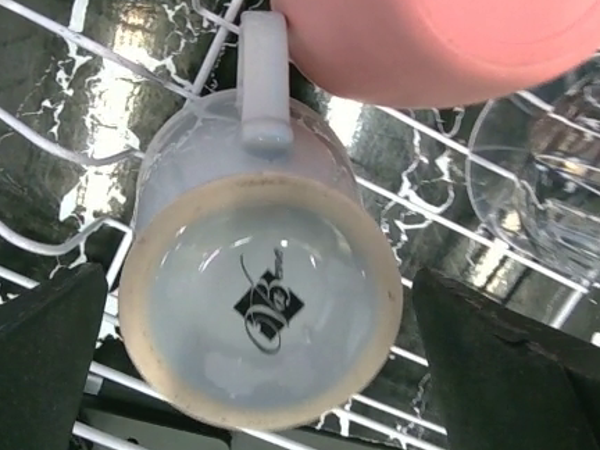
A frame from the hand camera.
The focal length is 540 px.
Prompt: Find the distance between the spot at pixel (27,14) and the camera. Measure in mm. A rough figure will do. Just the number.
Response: 207

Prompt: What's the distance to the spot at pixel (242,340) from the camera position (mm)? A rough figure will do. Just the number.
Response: 132

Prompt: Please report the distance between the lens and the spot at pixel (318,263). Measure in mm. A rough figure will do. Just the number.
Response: 128

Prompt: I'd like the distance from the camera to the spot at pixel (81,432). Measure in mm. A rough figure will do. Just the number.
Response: 261

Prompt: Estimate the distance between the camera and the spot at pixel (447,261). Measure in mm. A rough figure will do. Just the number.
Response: 262

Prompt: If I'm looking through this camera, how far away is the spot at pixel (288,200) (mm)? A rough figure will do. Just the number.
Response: 120

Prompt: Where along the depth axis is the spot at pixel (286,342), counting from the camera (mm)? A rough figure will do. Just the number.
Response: 134

